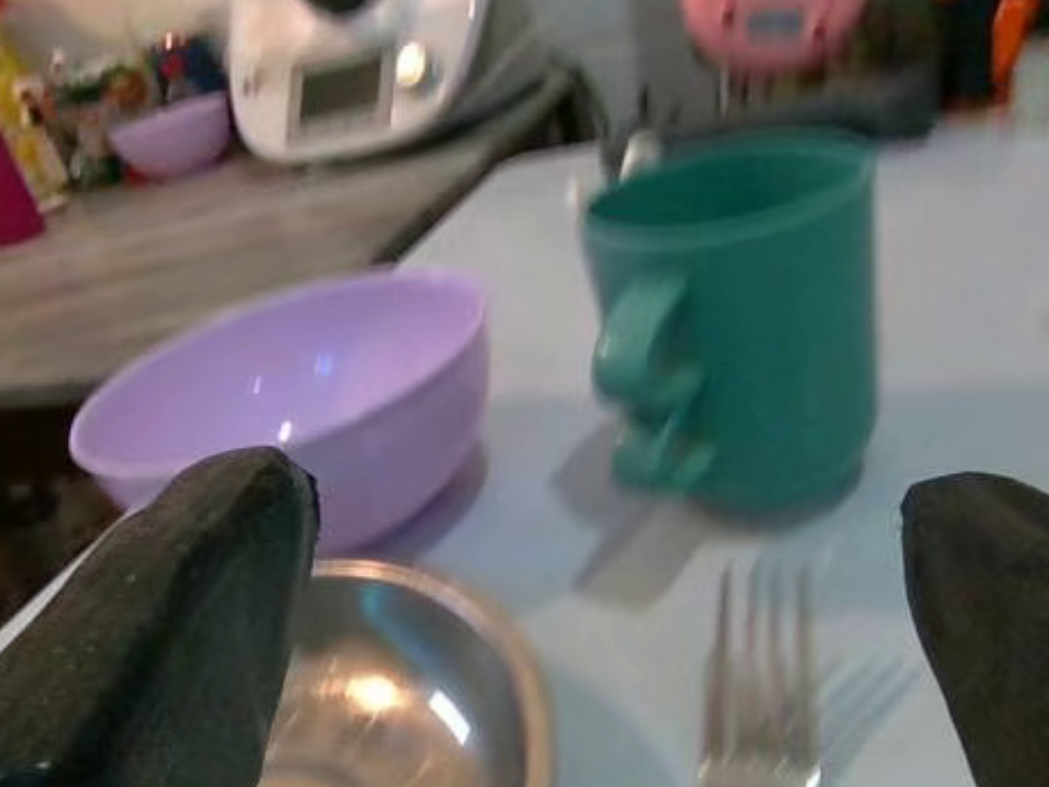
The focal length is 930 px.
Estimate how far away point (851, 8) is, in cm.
57.3
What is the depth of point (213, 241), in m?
0.752
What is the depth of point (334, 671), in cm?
24.1
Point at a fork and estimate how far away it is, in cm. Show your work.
Position in the image: (750, 781)
Endpoints: (698, 781), (821, 781)
Size in pixels = 821 - 698 = 123 px
Physical size ≈ 2.5 cm
Depth = focal length * physical size / size in pixels = 930 * 2.5 / 123 = 18.9 cm
